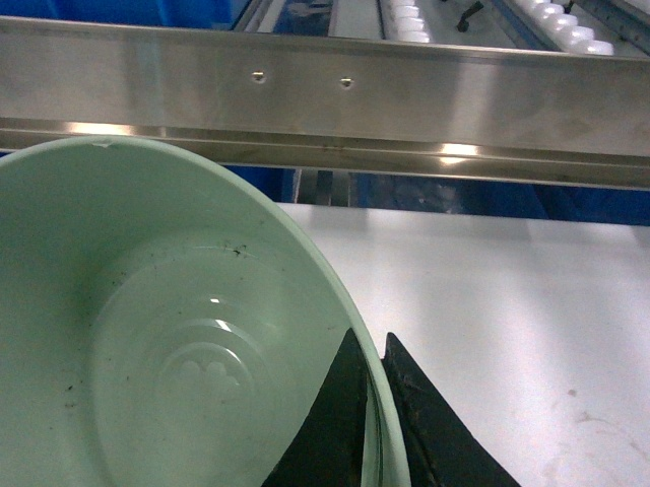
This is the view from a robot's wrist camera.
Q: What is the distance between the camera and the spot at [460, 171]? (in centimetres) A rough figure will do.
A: It's 31cm away.
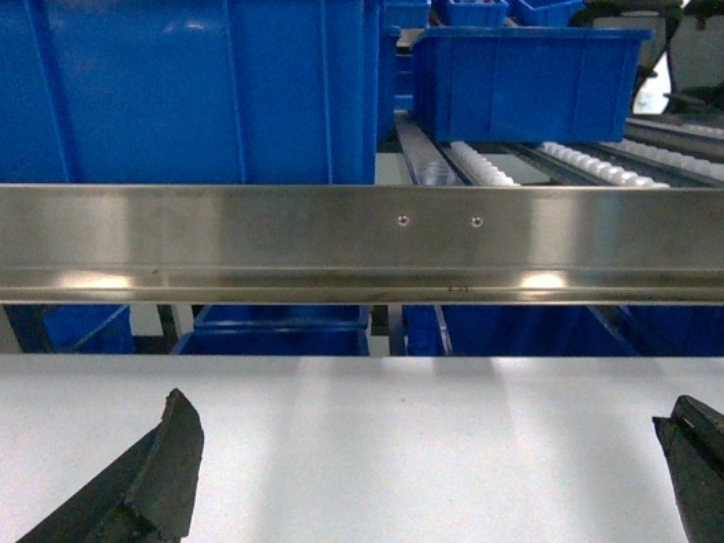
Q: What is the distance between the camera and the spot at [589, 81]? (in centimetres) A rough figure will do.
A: It's 90cm away.
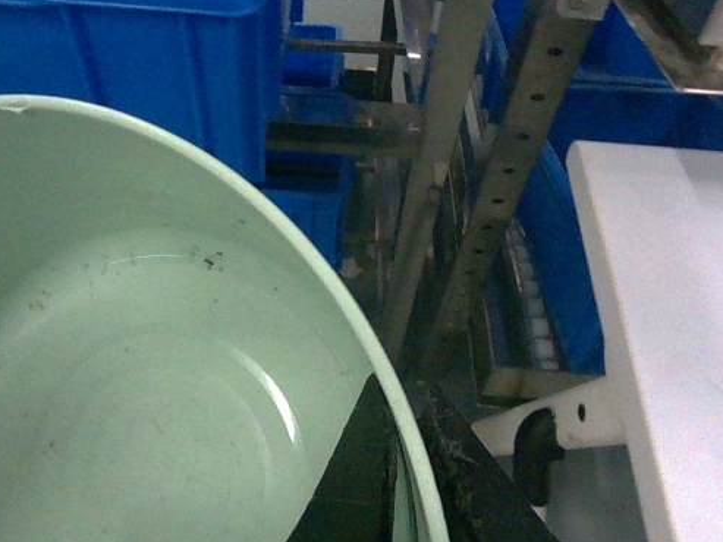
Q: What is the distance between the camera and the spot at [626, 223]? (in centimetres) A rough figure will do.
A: It's 42cm away.
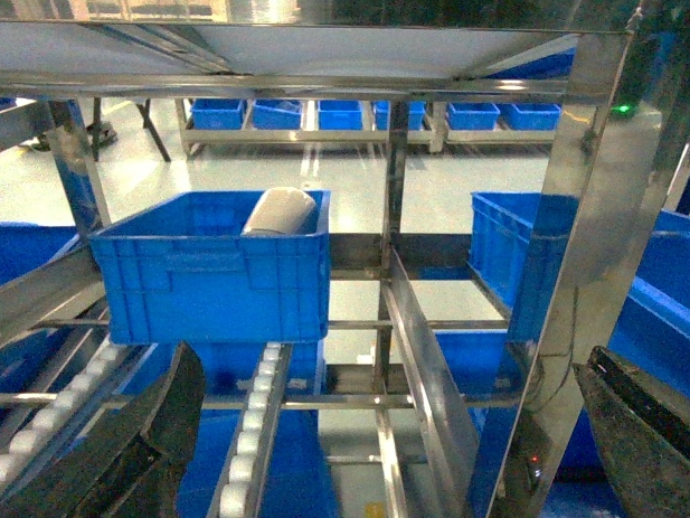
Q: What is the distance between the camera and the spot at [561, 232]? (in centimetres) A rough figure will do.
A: It's 21cm away.
